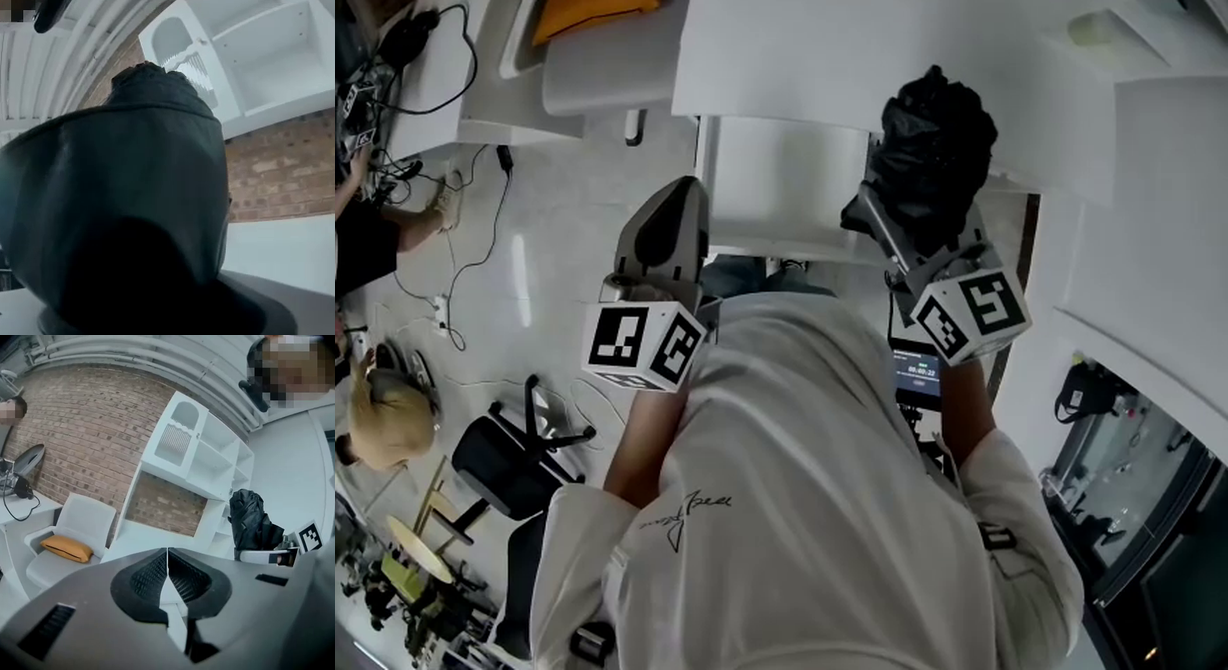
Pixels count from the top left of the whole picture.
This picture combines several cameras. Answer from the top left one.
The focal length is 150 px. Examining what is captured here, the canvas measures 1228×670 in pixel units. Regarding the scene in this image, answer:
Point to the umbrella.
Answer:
(120, 233)

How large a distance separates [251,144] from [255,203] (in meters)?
0.294

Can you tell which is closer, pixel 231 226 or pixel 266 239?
pixel 266 239

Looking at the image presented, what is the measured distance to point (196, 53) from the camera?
0.530 meters

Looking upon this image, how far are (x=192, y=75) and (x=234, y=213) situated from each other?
0.687m

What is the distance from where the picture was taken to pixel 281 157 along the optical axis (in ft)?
2.070

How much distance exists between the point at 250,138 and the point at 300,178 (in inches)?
11.83

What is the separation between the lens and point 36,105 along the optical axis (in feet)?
6.466

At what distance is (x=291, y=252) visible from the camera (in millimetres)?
409

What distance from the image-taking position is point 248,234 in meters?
0.641

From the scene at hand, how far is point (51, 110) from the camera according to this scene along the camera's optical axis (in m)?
1.853

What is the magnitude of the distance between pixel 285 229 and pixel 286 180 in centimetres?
22.3

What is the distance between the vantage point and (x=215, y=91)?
49.7 cm

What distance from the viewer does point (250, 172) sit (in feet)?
2.368

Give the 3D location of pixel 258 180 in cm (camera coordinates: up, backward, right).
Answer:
(-5.3, -69.8, 45.0)

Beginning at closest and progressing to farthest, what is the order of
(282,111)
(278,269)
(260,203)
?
(278,269)
(282,111)
(260,203)

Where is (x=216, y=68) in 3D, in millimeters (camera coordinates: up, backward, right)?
(343, -485, 166)

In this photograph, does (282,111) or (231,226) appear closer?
(282,111)
